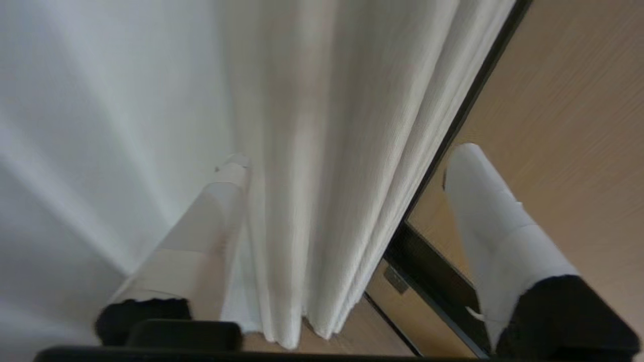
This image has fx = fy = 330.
- depth from camera for pixel (109, 199)
- It's 383 millimeters away.
- Estimate depth: pixel (132, 238).
- Approximately 440 millimeters.
- how far is pixel (132, 238) from pixel (109, 199) in real life
- I'd say 81 millimeters.
